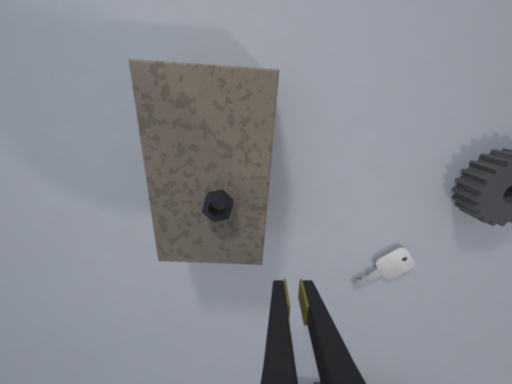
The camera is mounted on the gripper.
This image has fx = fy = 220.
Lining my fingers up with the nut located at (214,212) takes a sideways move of 4 cm to the left.
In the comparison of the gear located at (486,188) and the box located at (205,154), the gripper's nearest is the box.
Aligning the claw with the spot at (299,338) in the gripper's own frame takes 2 cm to the right and 10 cm down.
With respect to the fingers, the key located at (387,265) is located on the right.
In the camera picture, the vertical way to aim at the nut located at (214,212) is up.
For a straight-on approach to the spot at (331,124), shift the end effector 2 cm to the right and 9 cm up.
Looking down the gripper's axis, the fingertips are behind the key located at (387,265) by 4 cm.
